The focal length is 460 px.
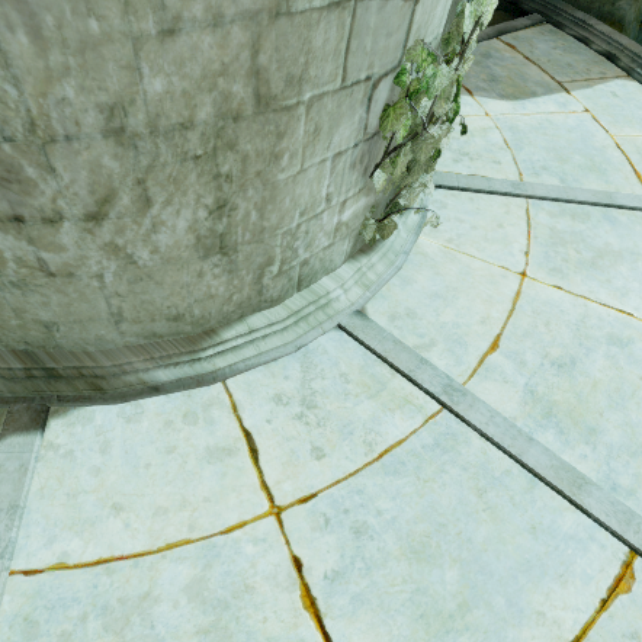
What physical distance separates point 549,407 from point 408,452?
1.17 meters

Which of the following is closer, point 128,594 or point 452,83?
point 128,594

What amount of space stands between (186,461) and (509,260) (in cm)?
329

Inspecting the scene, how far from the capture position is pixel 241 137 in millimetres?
2267

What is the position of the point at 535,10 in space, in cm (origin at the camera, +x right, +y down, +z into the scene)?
(342, -493, 799)

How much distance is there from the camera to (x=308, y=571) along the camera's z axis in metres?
2.54

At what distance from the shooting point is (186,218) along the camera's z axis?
8.05 feet

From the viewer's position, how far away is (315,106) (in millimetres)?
2411

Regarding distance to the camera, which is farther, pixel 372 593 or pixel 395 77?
pixel 395 77

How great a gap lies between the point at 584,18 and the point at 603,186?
409 centimetres

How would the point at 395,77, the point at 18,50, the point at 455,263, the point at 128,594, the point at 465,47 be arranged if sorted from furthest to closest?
the point at 455,263, the point at 465,47, the point at 395,77, the point at 128,594, the point at 18,50

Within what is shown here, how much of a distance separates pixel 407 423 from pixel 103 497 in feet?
6.54

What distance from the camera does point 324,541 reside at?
2.65m

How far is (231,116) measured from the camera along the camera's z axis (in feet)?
7.11

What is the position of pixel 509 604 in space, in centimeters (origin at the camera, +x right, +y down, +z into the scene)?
(107, 162, 256)

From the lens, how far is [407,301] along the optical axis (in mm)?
3893

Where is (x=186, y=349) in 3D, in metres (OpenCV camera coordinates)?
(-0.92, 0.20, 3.13)

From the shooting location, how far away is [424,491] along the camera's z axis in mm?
2913

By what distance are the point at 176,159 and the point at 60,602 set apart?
2.33 metres

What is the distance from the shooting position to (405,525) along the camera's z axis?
2768 millimetres

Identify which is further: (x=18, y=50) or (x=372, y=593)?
(x=372, y=593)

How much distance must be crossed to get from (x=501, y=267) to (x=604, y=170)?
2284 mm

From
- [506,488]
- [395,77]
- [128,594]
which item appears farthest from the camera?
[506,488]
